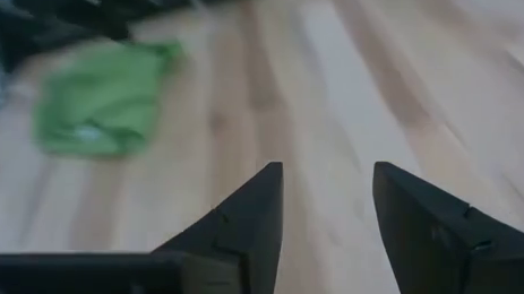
What's the forward offset of the green towel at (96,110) from the fingertips along the tool axis? Round it. Answer: Approx. 0.28 m.
From the wrist camera, does the green towel show up left or right of the gripper? Answer: I'm going with left.
